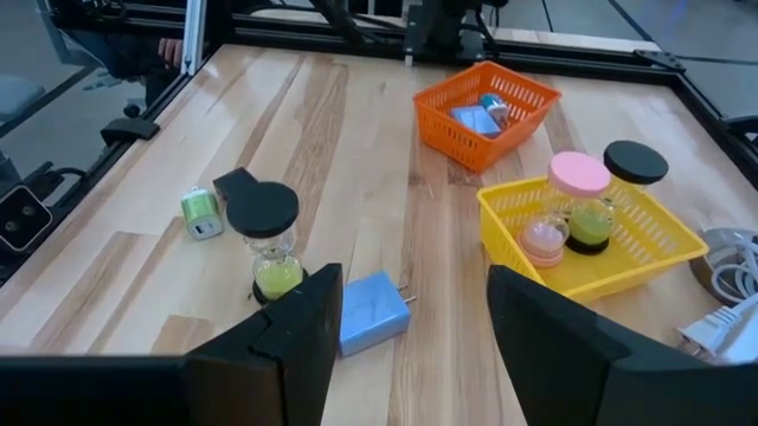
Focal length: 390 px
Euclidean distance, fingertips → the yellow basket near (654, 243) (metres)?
0.322 metres
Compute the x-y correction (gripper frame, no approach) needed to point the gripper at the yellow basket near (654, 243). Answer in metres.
Right by 0.230 metres, then down by 0.085 metres
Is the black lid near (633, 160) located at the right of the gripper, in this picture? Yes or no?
Yes
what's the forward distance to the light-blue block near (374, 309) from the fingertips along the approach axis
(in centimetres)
14.4 centimetres
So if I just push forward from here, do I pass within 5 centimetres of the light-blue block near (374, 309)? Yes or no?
No
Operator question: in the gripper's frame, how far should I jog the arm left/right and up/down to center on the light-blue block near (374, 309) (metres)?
Left by 0.014 metres, then down by 0.108 metres
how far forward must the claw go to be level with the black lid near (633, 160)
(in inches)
7.9 inches
